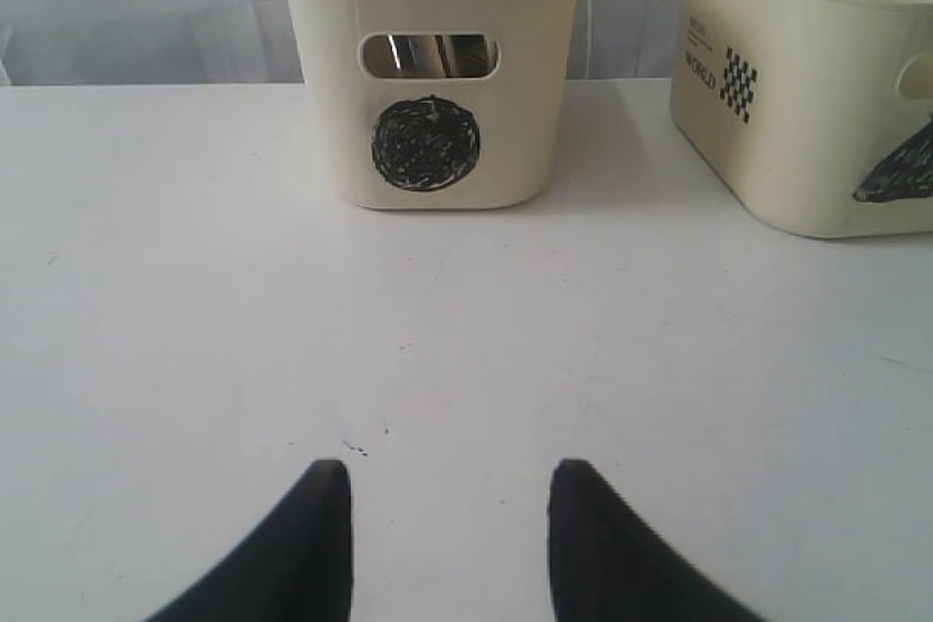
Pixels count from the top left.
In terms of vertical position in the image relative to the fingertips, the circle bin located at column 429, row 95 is further up.
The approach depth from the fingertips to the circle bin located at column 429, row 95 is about 355 mm.
